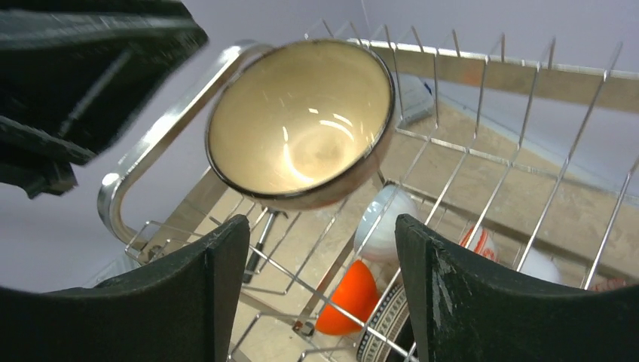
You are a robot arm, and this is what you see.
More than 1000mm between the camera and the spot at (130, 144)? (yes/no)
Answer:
no
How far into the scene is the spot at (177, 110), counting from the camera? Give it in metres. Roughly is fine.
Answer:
Looks like 0.24m.
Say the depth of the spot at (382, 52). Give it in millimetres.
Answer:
It's roughly 266mm from the lens.
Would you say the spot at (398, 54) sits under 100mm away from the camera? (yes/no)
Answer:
no
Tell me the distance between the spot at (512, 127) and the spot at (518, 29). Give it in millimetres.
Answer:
I'd say 191mm.
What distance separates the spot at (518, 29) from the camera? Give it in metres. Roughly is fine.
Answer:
It's about 0.47m away.
